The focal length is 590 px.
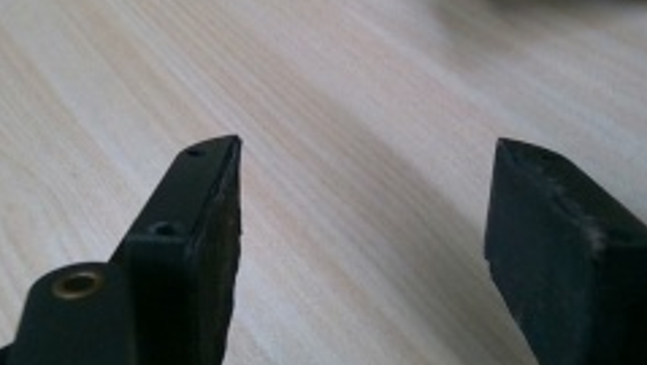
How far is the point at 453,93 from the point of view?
154 mm

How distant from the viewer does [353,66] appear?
164 mm

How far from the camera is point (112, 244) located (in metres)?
0.17

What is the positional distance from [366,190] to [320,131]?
0.02 meters

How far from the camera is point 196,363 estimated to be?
0.245ft

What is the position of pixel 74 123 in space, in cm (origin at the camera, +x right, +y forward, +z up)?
(-8.0, 18.6, 1.9)

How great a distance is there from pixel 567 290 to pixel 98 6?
0.586 feet

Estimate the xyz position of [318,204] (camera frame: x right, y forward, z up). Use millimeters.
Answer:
(-2, 156, -5)

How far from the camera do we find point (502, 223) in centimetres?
9.5

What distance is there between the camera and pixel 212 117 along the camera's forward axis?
0.564 ft

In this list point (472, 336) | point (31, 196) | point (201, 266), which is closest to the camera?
point (201, 266)

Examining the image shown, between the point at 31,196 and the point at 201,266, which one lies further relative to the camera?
the point at 31,196

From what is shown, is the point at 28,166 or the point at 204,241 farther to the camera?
the point at 28,166

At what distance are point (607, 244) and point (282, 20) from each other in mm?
128

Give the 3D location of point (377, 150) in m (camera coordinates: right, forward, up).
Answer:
(0.014, 0.155, 0.009)

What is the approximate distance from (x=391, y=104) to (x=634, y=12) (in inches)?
2.55

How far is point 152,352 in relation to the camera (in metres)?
0.07

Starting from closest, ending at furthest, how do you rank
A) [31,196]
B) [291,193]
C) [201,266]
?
[201,266] < [291,193] < [31,196]

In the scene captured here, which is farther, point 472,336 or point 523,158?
point 472,336

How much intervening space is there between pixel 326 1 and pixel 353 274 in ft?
0.26

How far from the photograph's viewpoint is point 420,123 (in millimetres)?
154

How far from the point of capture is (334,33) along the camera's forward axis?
0.552ft
